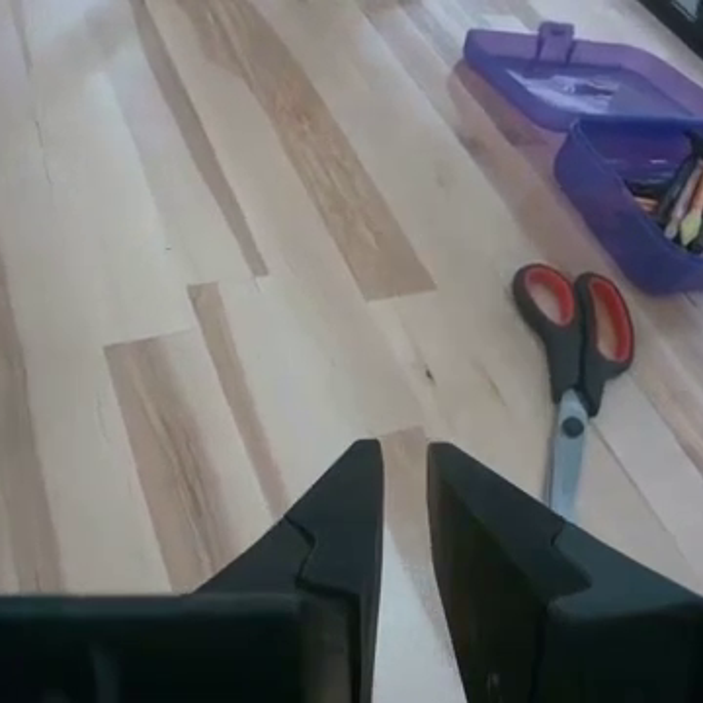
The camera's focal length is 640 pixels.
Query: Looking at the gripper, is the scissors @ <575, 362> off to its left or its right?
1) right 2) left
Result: 1
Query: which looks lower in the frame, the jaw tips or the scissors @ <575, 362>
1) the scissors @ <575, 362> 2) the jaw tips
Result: 2
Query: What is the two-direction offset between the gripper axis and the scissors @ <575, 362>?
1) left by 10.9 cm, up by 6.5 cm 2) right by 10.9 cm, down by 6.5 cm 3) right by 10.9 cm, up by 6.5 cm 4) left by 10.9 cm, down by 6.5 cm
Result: 2
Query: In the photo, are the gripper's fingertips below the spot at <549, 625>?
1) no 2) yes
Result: 1
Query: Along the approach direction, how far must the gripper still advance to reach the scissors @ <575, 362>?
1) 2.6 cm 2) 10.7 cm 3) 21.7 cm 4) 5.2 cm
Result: 3
